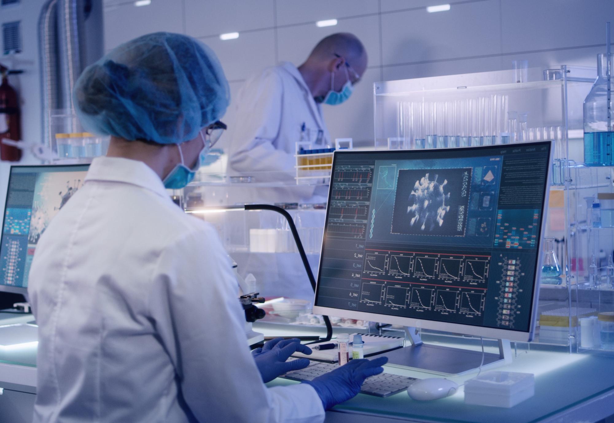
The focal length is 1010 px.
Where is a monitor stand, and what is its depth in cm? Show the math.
Position in the image: (445, 357)
Endpoints: (385, 355), (510, 360)
Apparent size = sqrt((510 - 385)**2 + (360 - 355)**2) = 125 px
True size ~ 24.4 cm
Distance = focal length * true size / apparent size = 1010 * 24.4 / 125 = 197.2 cm
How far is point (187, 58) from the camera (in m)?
1.687
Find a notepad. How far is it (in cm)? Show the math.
Position in the image: (368, 347)
Endpoints: (292, 356), (402, 340)
Apparent size = sqrt((402 - 292)**2 + (356 - 340)**2) = 111 px
True size ~ 22.8 cm
Distance = focal length * true size / apparent size = 1010 * 22.8 / 111 = 207.5 cm
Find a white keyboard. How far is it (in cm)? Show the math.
Position in the image: (367, 386)
Endpoints: (279, 376), (414, 381)
Apparent size = sqrt((414 - 279)**2 + (381 - 376)**2) = 135 px
True size ~ 24.5 cm
Distance = focal length * true size / apparent size = 1010 * 24.5 / 135 = 183.3 cm
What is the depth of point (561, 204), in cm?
211.2
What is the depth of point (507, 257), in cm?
182.7
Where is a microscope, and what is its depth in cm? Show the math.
Position in the image: (249, 307)
Endpoints: (234, 260), (258, 342)
Apparent size = sqrt((258 - 234)**2 + (342 - 260)**2) = 85 px
True size ~ 18.0 cm
Distance = focal length * true size / apparent size = 1010 * 18.0 / 85 = 213.9 cm
